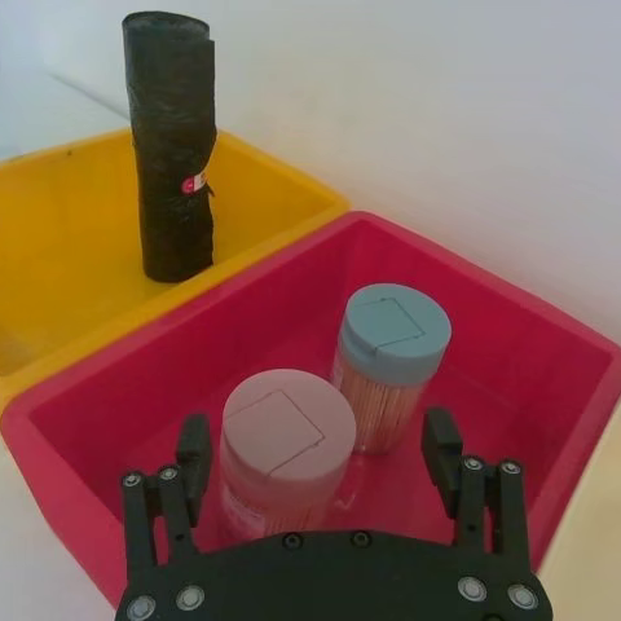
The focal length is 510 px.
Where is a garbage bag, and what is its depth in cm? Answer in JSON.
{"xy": [170, 48], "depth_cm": 25.6}
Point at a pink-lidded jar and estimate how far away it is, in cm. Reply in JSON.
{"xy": [287, 436], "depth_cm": 18.3}
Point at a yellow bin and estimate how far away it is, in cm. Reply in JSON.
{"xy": [12, 272], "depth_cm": 35.2}
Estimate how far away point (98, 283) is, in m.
0.354
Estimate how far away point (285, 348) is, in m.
0.324
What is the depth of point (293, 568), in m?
0.104
